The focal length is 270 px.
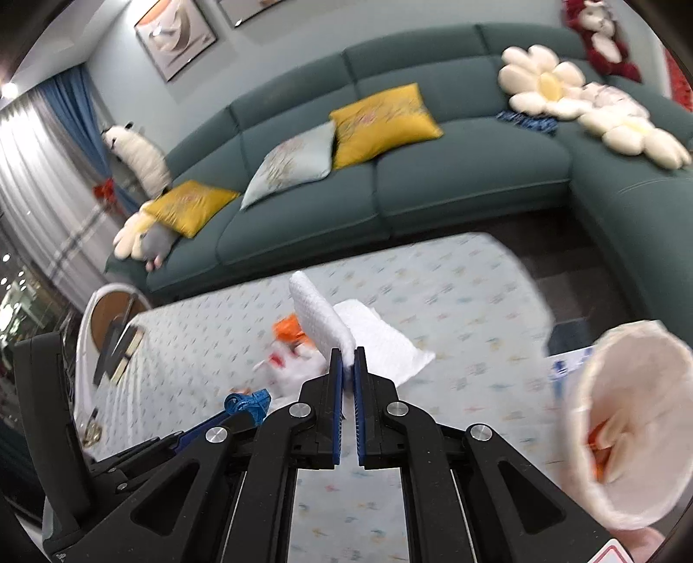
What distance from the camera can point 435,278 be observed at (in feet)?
1.32

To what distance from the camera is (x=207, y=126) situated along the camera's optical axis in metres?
1.26

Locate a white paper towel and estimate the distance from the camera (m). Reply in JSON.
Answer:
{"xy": [323, 318], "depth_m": 0.137}

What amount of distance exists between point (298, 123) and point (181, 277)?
3.203ft

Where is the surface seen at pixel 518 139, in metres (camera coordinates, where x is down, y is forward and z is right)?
(-0.508, 0.659, 0.568)

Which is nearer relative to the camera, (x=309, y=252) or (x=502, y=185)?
(x=502, y=185)

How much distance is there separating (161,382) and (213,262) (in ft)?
2.23

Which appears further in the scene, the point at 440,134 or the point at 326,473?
the point at 440,134

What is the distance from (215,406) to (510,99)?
1500 mm

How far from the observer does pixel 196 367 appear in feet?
1.59

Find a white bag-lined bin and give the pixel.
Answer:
(628,433)

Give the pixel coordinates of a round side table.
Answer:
(113, 312)

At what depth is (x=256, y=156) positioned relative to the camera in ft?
4.22

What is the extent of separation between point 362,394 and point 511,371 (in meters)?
0.27

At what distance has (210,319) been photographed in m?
0.57

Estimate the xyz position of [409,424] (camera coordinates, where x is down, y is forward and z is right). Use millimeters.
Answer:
(39, 70, 18)

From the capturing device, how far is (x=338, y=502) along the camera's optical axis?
0.24 metres

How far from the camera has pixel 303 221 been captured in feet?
2.93

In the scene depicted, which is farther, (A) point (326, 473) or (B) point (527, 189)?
(B) point (527, 189)

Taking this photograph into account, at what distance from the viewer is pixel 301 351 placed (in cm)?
35.5
